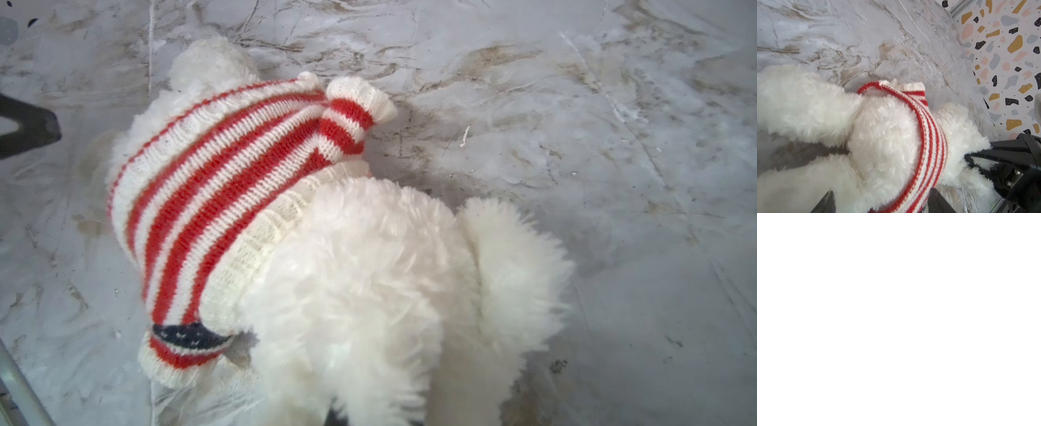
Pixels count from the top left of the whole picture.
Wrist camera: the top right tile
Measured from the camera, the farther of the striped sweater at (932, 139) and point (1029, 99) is point (1029, 99).
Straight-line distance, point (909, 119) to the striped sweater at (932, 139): 30 millimetres.
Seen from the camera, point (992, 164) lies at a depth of 234 millimetres.
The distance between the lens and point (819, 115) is 136 millimetres.
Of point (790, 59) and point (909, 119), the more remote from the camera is point (790, 59).
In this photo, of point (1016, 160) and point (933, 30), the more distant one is point (933, 30).
